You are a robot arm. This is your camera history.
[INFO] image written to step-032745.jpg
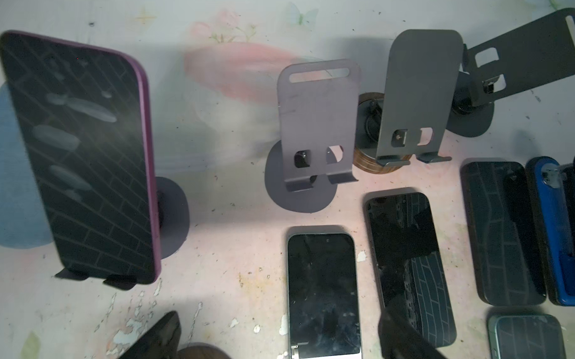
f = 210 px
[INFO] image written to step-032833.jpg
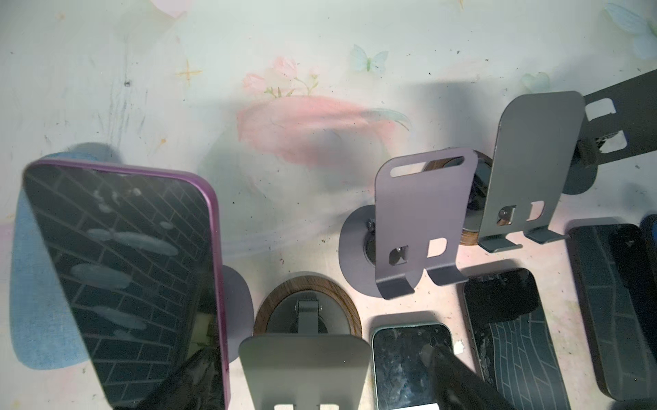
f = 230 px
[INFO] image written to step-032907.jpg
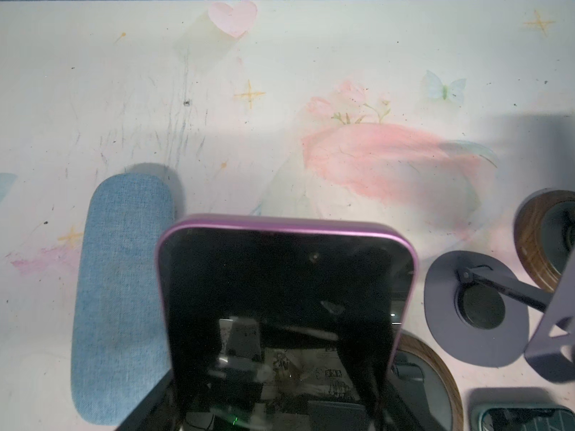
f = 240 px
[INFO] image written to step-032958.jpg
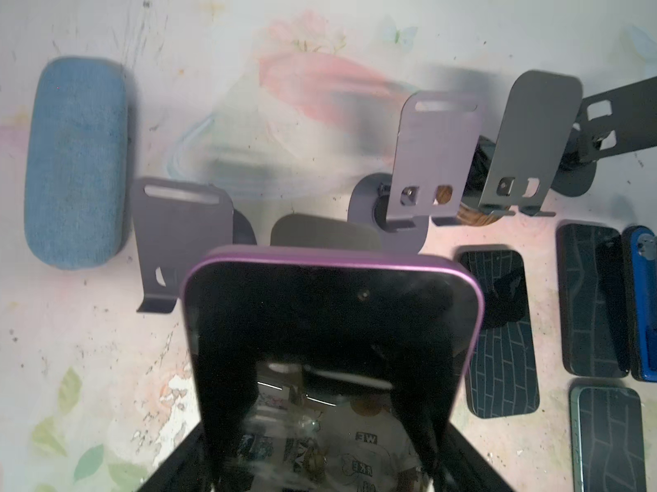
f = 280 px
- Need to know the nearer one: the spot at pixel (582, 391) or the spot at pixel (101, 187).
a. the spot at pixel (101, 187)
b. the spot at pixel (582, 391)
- a. the spot at pixel (101, 187)
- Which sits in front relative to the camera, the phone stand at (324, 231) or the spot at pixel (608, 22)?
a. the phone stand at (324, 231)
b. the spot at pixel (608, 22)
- a. the phone stand at (324, 231)
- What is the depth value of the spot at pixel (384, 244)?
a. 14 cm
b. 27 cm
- b. 27 cm
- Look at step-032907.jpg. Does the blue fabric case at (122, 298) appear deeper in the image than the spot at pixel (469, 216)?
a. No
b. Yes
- a. No
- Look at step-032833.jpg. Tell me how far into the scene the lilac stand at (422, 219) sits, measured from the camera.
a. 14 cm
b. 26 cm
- a. 14 cm
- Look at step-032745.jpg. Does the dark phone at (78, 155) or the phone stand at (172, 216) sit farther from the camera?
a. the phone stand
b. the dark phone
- a. the phone stand
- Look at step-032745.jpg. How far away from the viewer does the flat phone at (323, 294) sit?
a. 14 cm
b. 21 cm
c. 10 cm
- b. 21 cm
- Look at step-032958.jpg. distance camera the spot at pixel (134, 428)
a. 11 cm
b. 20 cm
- b. 20 cm
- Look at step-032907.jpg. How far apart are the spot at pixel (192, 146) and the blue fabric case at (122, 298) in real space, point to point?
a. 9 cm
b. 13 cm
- b. 13 cm
